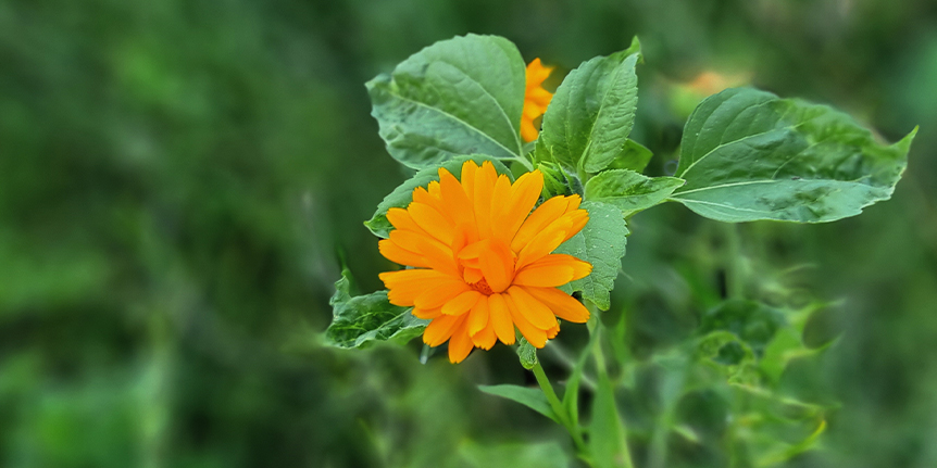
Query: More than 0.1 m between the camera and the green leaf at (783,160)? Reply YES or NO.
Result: YES
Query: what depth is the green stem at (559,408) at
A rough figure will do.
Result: About 27 cm
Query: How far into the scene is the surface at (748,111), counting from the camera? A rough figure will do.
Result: About 25 cm
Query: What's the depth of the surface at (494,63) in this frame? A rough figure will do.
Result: About 28 cm
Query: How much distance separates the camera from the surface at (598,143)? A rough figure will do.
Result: About 24 cm
